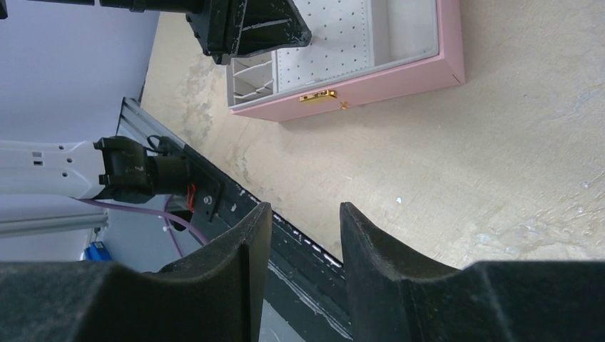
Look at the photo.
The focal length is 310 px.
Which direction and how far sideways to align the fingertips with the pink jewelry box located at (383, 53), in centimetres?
6.4 centimetres right.
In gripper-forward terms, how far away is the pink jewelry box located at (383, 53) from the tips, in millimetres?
159 millimetres.
